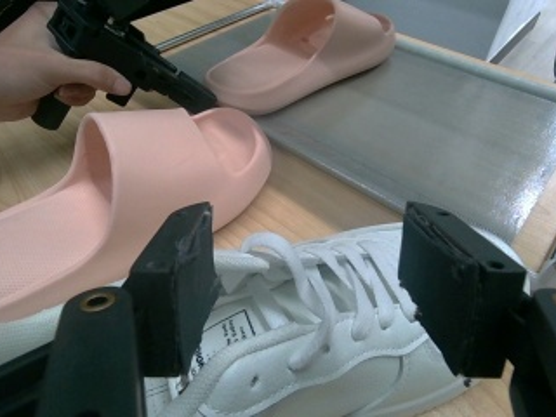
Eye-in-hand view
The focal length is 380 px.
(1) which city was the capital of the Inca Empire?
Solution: Cusco
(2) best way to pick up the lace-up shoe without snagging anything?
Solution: Grip the sides, avoid the laces
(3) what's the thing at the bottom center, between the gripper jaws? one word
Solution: Sneaker
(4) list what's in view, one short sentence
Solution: A white sneaker, two pink slides, a hand holding a black device, a grey panel on a wood surface, and black gripper jaws.
(5) Camera distance of the sneaker @ (317, 346)? A rough figure will do. Tell me briefly.
Solution: Roughly 13 cm from the viewpoint.
(6) distance camera the spot at pixel (242, 185)
A rough figure will do. Tell me briefly.
Solution: 28 cm from the camera.
(7) Could you check if the spot at pixel (58, 171) is closer to the camera than 60 cm? Return a boolean.
Solution: true
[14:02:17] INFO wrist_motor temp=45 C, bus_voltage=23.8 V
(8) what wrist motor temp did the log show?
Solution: 45 C
(9) Which one is closer to the lens, the spot at pixel (275, 226) or the spot at pixel (174, 315), in this image? Tell me briefly.
Solution: It's the spot at pixel (174, 315).
